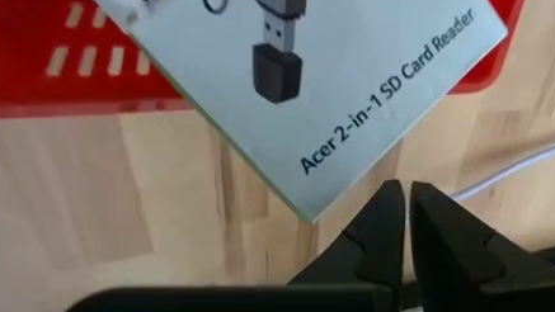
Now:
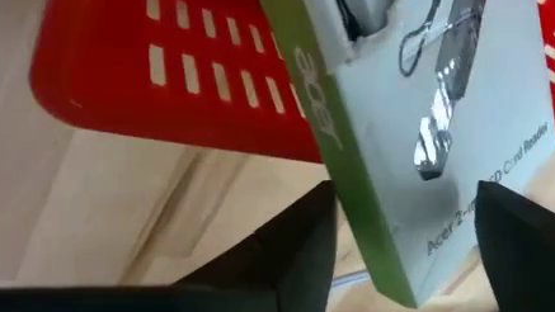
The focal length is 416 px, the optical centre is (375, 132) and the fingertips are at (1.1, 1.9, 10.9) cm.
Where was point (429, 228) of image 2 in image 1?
[303, 149]
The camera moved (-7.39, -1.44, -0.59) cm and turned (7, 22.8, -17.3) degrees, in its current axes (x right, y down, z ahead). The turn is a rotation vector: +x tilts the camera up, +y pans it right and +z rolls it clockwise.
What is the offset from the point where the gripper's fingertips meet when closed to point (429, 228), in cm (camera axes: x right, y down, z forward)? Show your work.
In image 1: (303, 149)
Lens distortion: small
Without the rotation = (303, 149) rotated by (-7, -22.8, 17.3) degrees = (99, 153)
Parallax in x = 99 - 429 = -330 px
Pixels from centre = 99 - 375 = -276 px
Depth = (focal length × move right - pixels from centre × move ahead) / parallax = (416 × (-7.39) - (-276) × (-0.59)) / (-330) = (-3074.24 - 162.84) / (-330) = -3237.08 / (-330) = 9.8 cm
Right of the camera = (x - centre x) × depth / focal length = (429 - 375) × 9.8 / 416 = 1.3 cm
Down from the camera = (y - centre y) × depth / focal length = (228 - 132) × 9.8 / 416 = 2.3 cm
Offset = (right, down, depth) - fingertips = (1.3, 2.3, 9.8) - (1.1, 1.9, 10.9) = (0.2, 0.4, -1.1) cm
Between the fingers? yes
